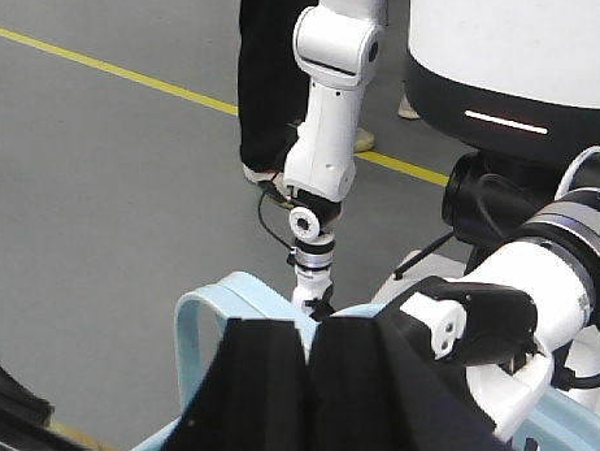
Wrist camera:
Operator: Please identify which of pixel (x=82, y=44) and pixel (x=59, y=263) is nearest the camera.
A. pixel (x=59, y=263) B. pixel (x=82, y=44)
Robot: A
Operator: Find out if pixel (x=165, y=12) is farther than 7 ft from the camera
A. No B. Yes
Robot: B
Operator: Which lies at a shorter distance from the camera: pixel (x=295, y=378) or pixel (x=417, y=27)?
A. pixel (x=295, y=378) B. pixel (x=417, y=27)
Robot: A
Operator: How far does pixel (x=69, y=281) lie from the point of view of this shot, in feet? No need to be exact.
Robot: 5 ft
